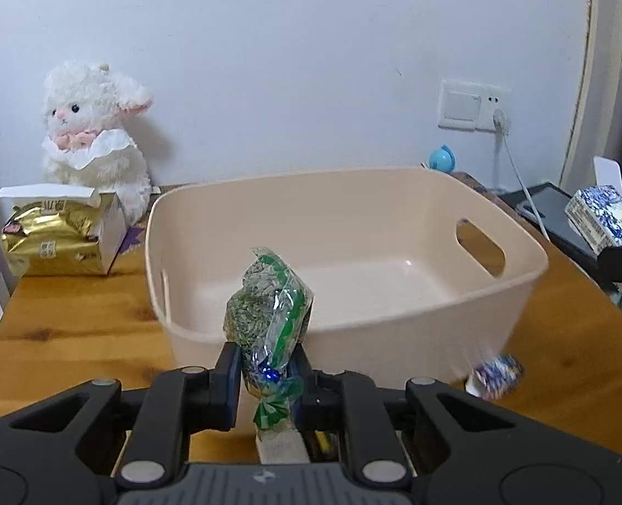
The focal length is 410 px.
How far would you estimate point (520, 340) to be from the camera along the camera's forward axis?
1.215 feet

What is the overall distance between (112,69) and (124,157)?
0.16 meters

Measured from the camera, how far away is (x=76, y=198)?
0.38 m

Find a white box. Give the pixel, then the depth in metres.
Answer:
[59,238], 0.391 metres

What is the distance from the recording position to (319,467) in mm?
62

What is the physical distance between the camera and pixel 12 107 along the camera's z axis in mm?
474

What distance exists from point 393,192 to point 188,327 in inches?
9.64

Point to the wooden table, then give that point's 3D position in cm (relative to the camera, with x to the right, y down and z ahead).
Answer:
[64,329], at (-23.6, 7.6, 34.2)

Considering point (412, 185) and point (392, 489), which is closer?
point (392, 489)

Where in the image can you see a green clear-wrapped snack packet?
(269, 318)

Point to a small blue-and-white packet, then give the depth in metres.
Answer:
(495, 376), 0.303 metres

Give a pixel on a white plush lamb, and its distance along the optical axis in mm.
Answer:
[92, 137], 445 mm

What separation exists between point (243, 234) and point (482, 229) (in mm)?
228

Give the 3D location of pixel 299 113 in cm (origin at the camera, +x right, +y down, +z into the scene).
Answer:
(-1.6, -21.8, 62.1)

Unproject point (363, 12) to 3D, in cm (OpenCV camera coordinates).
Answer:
(9.0, -36.7, 55.5)

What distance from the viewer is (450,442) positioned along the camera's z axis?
6.8cm

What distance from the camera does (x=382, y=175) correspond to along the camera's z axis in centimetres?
40.8

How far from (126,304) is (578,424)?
17.55 inches

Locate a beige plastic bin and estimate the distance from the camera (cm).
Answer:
(374, 323), 21.7 cm

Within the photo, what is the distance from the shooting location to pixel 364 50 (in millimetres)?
590

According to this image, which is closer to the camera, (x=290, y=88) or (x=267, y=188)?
(x=267, y=188)

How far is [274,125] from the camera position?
621 mm

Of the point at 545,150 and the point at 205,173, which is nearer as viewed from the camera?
the point at 205,173
